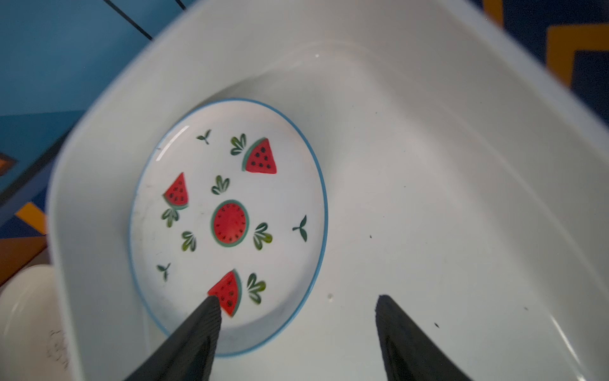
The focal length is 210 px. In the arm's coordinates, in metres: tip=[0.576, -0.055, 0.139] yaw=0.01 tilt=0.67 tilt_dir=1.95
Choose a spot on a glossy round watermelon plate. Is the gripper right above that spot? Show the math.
Glossy round watermelon plate: at (227, 224)
Going straight down, the gripper lands at: (319, 272)
Offset right in the image ≈ -0.088 m
Offset up in the image ≈ 0.031 m
Image right, in the arm's axes = (cos(yaw), sin(yaw)) = (cos(0.01), sin(0.01)) = (1.000, 0.010)
Image up, in the arm's axes = (-sin(yaw), cos(yaw)) = (-0.010, 1.000)
Move = offset right · image right + offset up · image up = -0.088 · (1.000, 0.010) + 0.031 · (-0.010, 1.000) = (-0.088, 0.030) m
Goal = tip + move = (0.576, -0.055) + (-0.088, 0.030) = (0.488, -0.025) m
Distance to move = √((-0.088)² + 0.030²) = 0.093 m
Lined up (within 0.02 m)? 0.093 ≥ 0.02, so no
